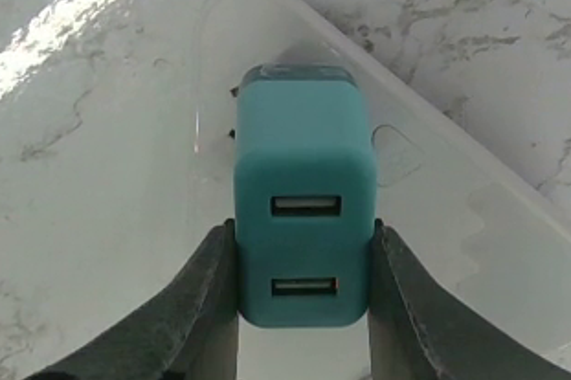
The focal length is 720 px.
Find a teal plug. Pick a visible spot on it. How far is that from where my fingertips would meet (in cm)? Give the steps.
Where the fingertips would meet: at (304, 243), depth: about 14.9 cm
Teal plug: at (303, 182), depth: about 12.9 cm
Ahead = object depth - fingertip depth = 12.9 - 14.9 = -2.0 cm
Right of the fingertips: about 0.0 cm
Down from the fingertips: about -1.4 cm
Straight-line distance = sqrt(ahead^2 + right^2 + down^2) = sqrt((-2.0)^2 + 0.0^2 + (-1.4)^2) = 2.4 cm
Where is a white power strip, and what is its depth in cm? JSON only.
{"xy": [494, 243], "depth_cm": 21.5}
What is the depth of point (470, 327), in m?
0.092
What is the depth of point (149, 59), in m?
0.212
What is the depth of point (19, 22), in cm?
20.6
